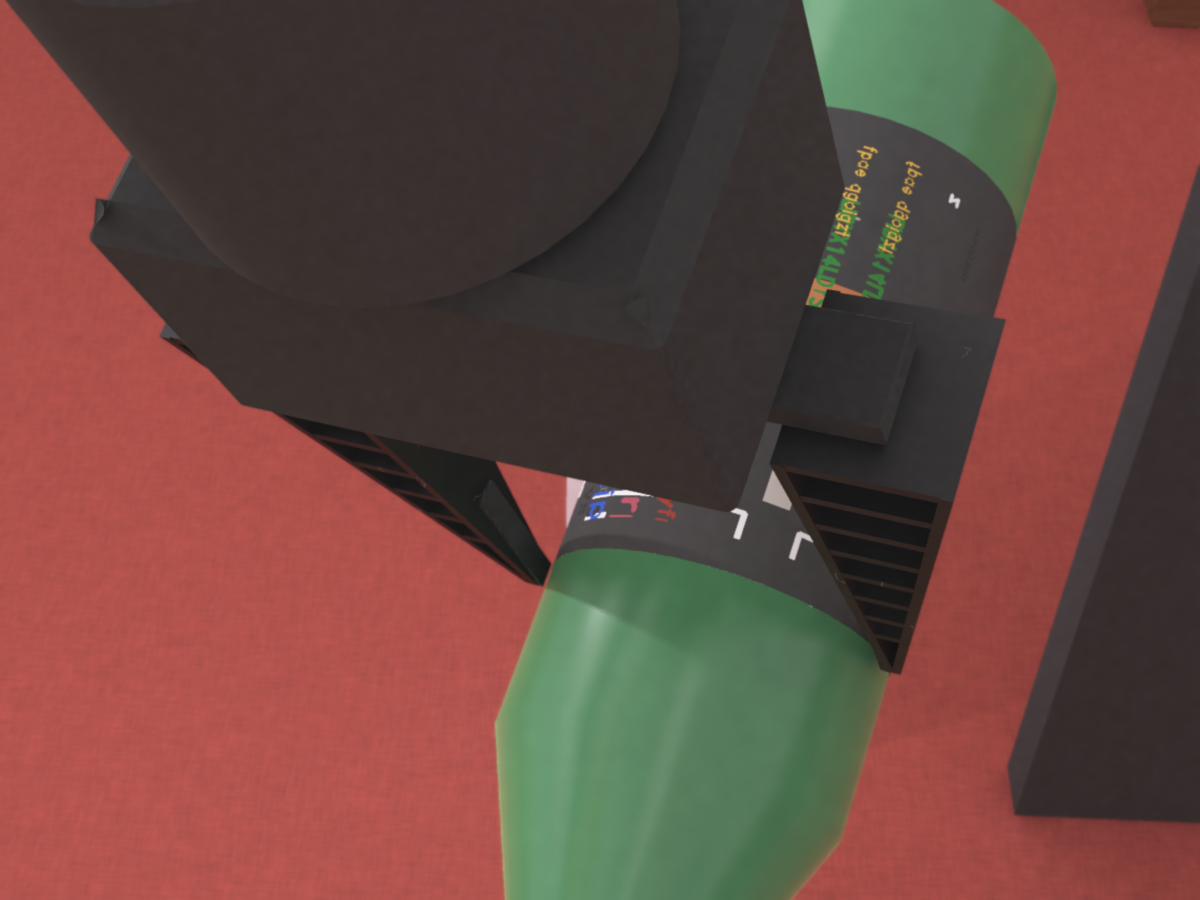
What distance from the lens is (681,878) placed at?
340 mm

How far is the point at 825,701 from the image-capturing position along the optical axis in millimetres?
351

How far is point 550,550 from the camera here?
158.1 centimetres

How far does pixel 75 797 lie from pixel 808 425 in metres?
1.253

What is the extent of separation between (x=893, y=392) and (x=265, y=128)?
0.348 feet

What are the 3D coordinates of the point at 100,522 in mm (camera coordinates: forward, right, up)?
(1594, -446, -65)

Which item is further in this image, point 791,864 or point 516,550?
point 516,550

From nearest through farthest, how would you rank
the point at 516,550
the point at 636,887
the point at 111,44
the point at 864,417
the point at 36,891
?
1. the point at 111,44
2. the point at 864,417
3. the point at 636,887
4. the point at 516,550
5. the point at 36,891

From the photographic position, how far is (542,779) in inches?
13.77

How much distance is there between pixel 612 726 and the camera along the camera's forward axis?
34.1cm

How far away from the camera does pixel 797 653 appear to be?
0.349 m

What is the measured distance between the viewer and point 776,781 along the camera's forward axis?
1.121ft

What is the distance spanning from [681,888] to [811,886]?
1050mm

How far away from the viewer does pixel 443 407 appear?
9.44 inches

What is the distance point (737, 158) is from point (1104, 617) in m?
1.070

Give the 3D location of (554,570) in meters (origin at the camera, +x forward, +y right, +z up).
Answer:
(0.379, -0.010, -0.026)

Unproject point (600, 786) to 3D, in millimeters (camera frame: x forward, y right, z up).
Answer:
(342, 0, -64)

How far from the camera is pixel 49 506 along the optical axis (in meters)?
1.606

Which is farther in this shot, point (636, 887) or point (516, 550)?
point (516, 550)

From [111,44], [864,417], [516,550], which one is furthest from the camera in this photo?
[516,550]

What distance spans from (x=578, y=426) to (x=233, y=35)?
8.2 cm

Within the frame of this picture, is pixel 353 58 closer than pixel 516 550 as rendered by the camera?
Yes
